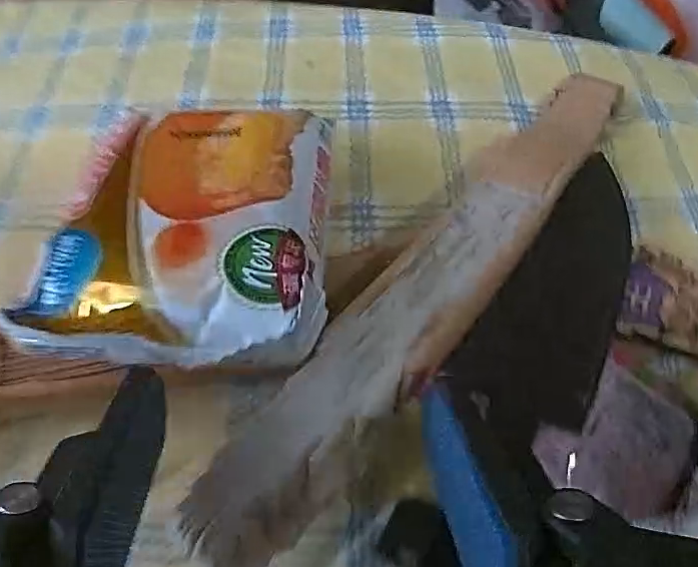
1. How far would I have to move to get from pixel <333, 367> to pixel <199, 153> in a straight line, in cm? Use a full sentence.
In the real scene, pixel <333, 367> and pixel <199, 153> are separated by 5.9 cm, point to point.
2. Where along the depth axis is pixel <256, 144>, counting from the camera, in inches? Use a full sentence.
In this image, the depth of pixel <256, 144> is roughly 5.6 in.
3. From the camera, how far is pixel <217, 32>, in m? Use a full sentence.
Pixel <217, 32> is at a depth of 0.226 m.
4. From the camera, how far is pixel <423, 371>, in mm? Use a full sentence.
Pixel <423, 371> has a depth from the camera of 133 mm.
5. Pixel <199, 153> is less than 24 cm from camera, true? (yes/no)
Yes.
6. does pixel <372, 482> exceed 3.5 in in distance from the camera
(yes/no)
Yes.
